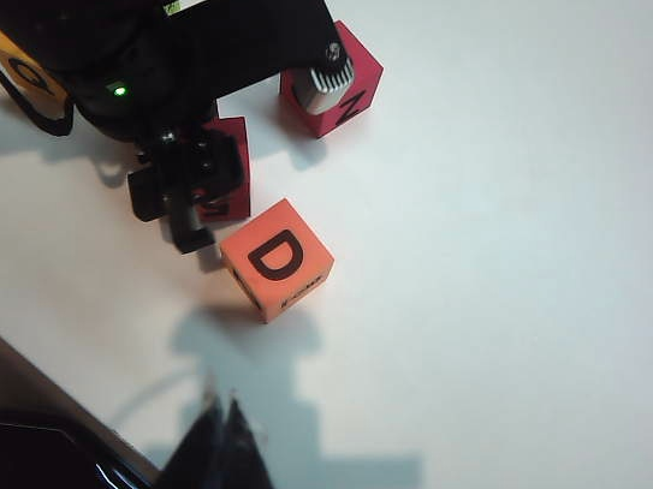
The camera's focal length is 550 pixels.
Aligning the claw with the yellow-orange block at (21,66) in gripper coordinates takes 0.175 metres left and 0.040 metres down.
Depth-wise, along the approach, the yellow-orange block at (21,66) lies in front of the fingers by 0.311 metres.
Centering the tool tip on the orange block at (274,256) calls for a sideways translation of 0.004 metres right.
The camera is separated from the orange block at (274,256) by 0.328 metres.
